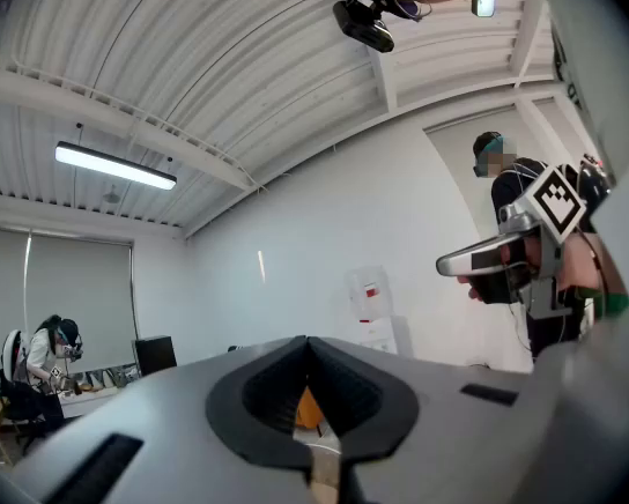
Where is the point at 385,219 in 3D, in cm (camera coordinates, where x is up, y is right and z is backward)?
(32.9, 71.4, -167.4)

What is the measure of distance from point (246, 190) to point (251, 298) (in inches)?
60.13

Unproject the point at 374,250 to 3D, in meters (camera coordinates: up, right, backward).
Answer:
(0.017, 0.594, -1.698)

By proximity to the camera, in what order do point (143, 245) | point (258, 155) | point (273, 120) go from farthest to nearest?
point (143, 245) → point (258, 155) → point (273, 120)

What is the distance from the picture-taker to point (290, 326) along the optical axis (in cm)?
201.2

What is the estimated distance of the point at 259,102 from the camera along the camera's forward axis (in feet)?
4.24

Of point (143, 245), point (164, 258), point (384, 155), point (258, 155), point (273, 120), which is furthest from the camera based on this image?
point (164, 258)

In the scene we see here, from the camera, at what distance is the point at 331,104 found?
151.2cm

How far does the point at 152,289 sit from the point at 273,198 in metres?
2.63

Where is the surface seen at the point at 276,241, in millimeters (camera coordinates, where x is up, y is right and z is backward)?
(141, -483, -2204)

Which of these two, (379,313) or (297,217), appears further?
(297,217)

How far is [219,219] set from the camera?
2795 millimetres

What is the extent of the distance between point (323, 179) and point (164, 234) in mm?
3080

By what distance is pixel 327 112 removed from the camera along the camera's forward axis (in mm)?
1603

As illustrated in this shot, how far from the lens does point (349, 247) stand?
180.7 centimetres

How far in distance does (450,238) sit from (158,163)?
3.18 meters

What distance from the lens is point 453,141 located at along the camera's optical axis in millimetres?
1461

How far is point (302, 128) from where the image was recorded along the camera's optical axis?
1755 mm

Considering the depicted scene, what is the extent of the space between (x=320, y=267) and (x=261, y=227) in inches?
40.84

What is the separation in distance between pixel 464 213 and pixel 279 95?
2055mm

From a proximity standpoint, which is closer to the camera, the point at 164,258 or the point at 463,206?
the point at 463,206

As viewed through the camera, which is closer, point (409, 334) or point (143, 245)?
point (409, 334)

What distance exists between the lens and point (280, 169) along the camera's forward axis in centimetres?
203.7
